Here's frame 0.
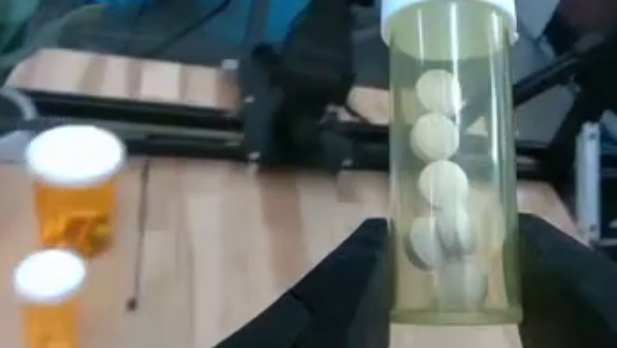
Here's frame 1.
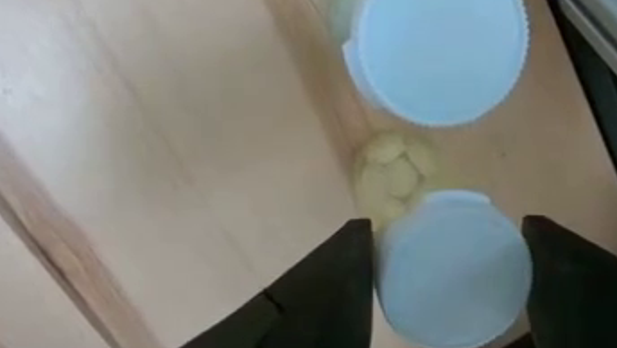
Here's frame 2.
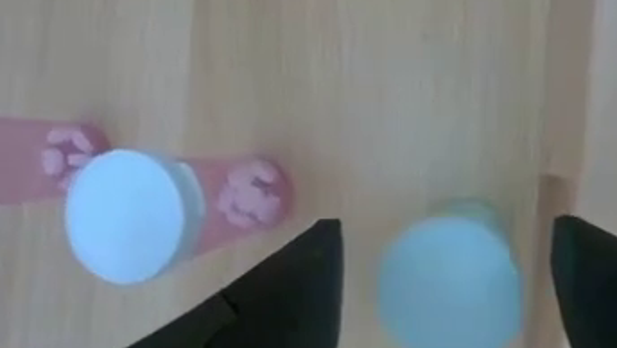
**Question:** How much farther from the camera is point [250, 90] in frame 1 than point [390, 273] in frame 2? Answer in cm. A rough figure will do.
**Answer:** 5

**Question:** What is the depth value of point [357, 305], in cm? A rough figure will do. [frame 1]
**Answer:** 8

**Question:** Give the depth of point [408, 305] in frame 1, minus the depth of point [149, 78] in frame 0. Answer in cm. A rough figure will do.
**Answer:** -67

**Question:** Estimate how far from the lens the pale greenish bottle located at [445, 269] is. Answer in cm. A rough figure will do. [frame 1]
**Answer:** 9

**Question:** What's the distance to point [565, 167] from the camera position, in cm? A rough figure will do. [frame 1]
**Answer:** 15

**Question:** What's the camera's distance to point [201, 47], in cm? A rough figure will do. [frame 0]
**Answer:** 226

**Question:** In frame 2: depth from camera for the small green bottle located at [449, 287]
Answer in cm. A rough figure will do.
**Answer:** 9

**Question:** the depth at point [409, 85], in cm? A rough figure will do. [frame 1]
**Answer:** 8

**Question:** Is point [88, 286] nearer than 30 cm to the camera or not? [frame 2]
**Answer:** Yep

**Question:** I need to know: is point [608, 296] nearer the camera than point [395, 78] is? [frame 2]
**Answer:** Yep

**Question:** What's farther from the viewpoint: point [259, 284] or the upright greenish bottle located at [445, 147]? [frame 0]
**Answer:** point [259, 284]

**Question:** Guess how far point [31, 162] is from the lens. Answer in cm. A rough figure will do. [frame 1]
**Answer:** 14

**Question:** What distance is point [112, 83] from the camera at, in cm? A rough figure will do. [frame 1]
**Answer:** 14

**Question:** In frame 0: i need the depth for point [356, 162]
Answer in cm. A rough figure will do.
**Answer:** 71

